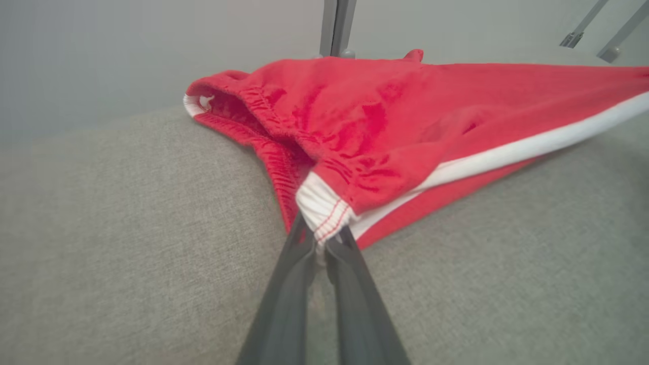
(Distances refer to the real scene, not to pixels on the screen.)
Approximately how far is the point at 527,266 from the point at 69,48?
0.54 meters

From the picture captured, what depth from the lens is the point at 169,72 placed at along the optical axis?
0.40 metres

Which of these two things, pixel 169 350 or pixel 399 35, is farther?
pixel 399 35

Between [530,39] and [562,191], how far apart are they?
96.7cm

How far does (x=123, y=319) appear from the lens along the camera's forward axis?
102 millimetres

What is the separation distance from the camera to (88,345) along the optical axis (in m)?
0.10

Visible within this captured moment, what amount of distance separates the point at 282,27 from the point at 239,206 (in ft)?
1.38

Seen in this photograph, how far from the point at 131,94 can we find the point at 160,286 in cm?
41.9

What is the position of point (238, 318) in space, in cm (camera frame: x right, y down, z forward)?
(-3.8, 5.4, 10.8)

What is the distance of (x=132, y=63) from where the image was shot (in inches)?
14.21

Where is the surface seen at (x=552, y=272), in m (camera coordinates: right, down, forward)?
(0.133, 0.046, 0.141)

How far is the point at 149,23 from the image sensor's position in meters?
0.34

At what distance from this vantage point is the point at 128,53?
0.35 metres

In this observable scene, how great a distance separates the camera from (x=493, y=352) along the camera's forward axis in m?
0.11

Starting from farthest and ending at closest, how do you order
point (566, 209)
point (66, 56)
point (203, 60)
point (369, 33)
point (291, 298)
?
point (369, 33) → point (203, 60) → point (66, 56) → point (566, 209) → point (291, 298)

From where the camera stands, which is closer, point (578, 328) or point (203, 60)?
point (578, 328)

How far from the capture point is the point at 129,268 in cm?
11.5

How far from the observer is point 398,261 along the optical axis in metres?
0.13

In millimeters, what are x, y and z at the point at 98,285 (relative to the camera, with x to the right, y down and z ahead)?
(-103, 41, 109)

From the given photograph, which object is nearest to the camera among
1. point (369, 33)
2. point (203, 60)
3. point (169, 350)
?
point (169, 350)

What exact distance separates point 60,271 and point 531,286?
0.786 ft

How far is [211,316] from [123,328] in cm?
3.5
